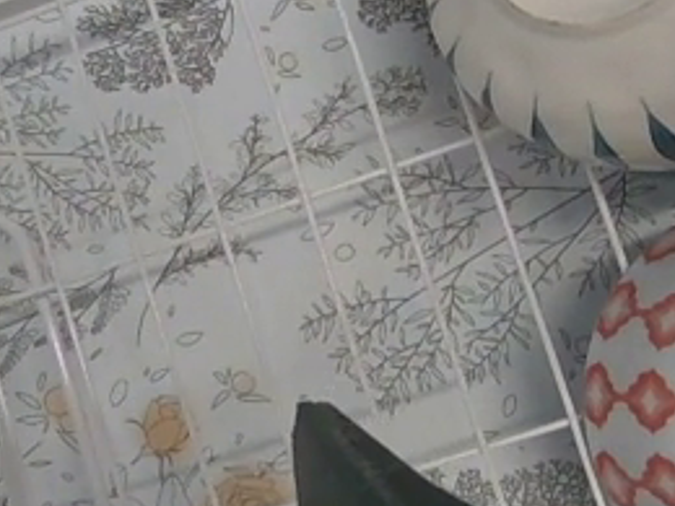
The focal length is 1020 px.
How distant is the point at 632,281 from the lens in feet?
0.96

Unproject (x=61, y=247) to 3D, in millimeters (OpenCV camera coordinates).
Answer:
(-96, -2, 344)

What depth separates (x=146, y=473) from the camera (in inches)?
13.36

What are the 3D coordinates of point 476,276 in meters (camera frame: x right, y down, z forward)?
(0.044, 0.008, 0.346)

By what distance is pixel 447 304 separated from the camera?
0.35 m

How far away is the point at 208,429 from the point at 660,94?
177 mm

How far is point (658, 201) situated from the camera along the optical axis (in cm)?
35.0

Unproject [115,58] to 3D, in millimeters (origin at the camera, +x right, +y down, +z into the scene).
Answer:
(-77, -68, 349)

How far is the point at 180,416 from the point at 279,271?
59mm

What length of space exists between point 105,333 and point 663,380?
0.17 metres

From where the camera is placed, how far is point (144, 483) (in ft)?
1.11

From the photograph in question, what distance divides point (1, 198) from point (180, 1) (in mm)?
92

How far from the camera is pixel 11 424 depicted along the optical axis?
339 millimetres

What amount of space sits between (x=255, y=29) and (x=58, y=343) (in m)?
0.13

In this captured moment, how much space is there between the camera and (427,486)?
0.363 feet

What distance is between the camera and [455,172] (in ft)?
1.15

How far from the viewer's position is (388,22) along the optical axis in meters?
0.35
